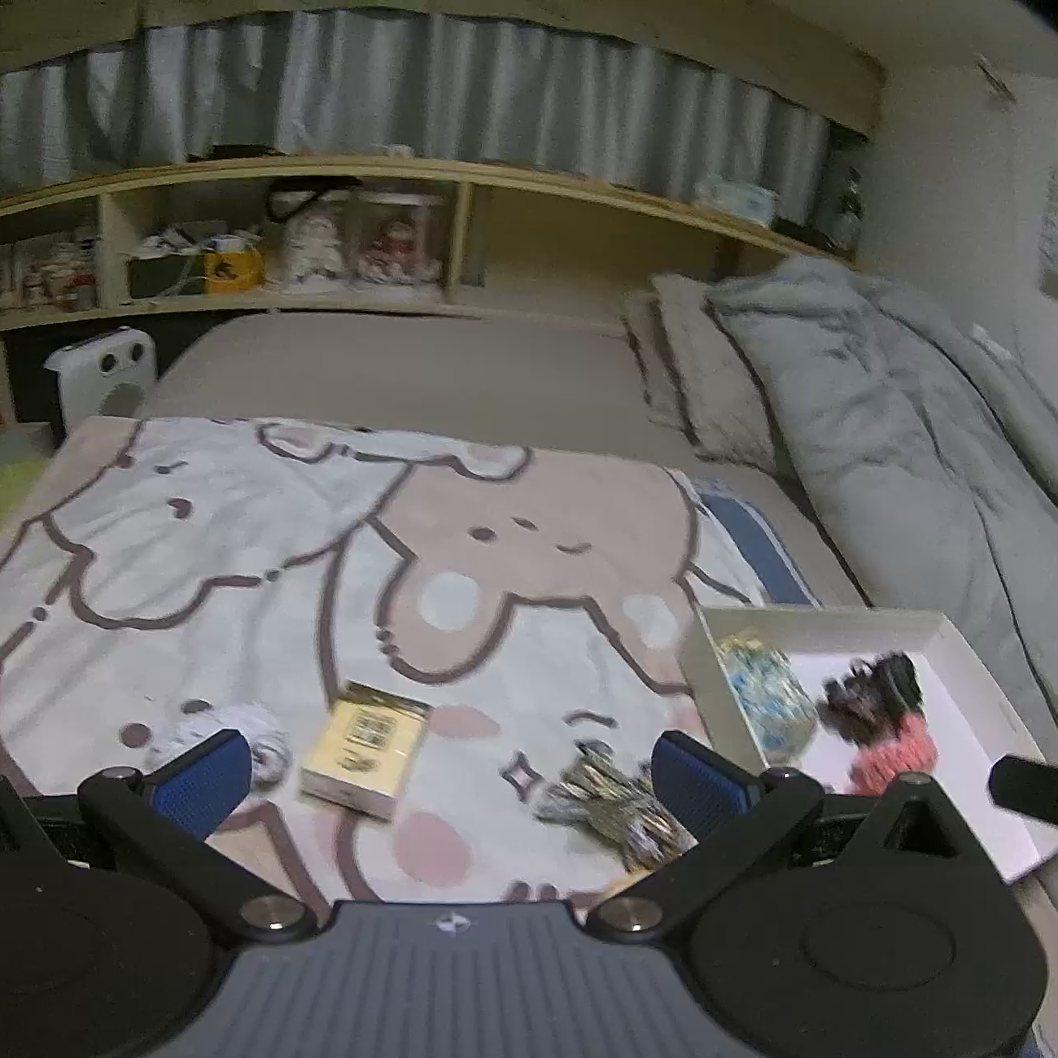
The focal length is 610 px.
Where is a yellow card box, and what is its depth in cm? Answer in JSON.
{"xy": [363, 736], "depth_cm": 33.0}
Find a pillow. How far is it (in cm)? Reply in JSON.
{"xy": [706, 381], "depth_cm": 80.2}
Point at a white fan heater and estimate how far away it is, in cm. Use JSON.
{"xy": [102, 381], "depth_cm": 92.7}
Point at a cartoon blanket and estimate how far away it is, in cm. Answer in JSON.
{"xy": [258, 569], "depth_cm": 46.5}
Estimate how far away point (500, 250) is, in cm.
120.2
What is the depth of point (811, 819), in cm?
8.0
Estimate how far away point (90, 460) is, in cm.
54.8
